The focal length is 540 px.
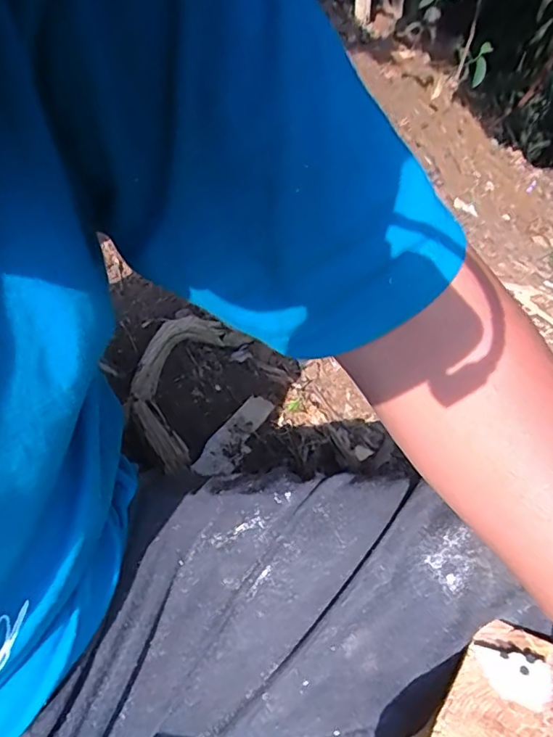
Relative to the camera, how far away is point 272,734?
1.123ft

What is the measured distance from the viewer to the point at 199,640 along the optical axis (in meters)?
0.330

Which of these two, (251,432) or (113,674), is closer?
(113,674)

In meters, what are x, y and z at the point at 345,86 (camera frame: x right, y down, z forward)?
(0.026, -0.106, 0.205)

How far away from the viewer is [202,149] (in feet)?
0.601

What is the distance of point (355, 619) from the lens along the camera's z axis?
0.357m

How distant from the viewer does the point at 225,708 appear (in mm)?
331

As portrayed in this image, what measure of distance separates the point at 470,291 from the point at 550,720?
0.273m

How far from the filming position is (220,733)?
0.325 m

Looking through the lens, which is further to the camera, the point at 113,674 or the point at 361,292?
the point at 113,674

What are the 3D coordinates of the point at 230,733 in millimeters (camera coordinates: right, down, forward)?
(-27, 216, 322)

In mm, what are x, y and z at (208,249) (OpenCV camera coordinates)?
(-26, -46, 212)

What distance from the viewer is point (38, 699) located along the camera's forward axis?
25.8 cm

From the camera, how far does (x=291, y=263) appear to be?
0.706ft

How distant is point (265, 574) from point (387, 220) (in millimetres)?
249

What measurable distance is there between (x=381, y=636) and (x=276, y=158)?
0.307 m

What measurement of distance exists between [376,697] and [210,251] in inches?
12.30

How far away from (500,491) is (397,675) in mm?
195

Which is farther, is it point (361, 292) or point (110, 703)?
point (110, 703)

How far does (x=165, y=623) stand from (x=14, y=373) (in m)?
0.222

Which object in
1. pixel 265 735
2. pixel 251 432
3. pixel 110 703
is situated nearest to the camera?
pixel 110 703

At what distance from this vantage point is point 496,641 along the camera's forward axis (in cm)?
35.8

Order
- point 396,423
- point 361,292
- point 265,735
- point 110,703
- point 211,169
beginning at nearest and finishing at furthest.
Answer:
point 211,169, point 361,292, point 396,423, point 110,703, point 265,735
